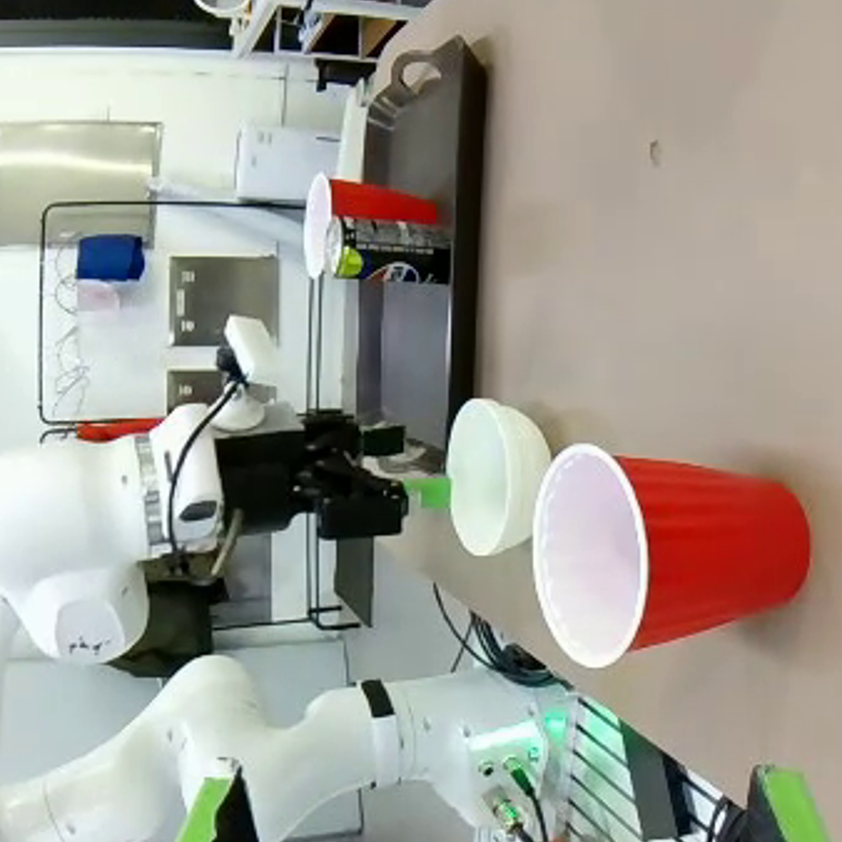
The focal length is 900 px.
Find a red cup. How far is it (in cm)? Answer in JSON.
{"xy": [656, 554], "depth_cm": 35.2}
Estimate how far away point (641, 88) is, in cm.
50.5
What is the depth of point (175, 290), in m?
3.63
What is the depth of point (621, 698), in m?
0.57
